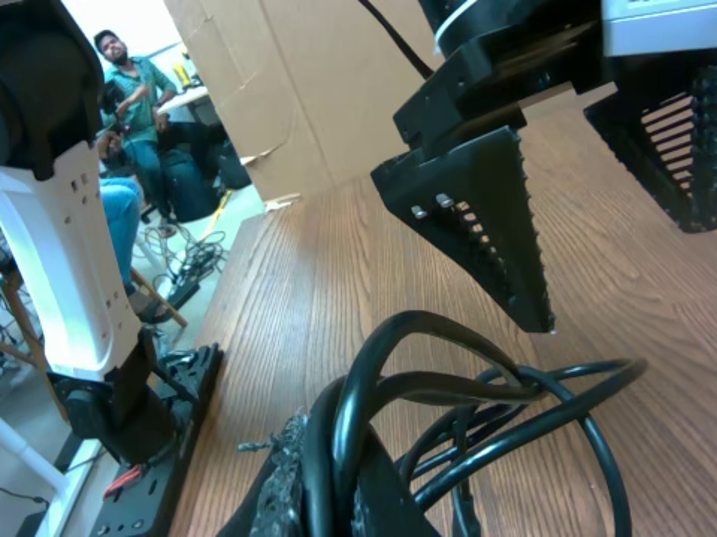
Q1. The surface at column 508, row 324 from the surface at column 303, row 351, distance? (Unit: centimeters)
A1. 24 cm or so.

Q2. Work out how far the surface at column 698, row 427 is from the camera's viewpoint. (Unit: centimeters)
A2. Approximately 36 cm.

Q3. What is the true 3D distance from the surface at column 698, row 427 to the surface at column 580, row 466? (Unit: centimeters)
A3. Close to 9 cm.

Q4. Which is nearest the camera out of the surface at column 508, row 324 and the surface at column 45, row 507?
A4. The surface at column 508, row 324 is in front.

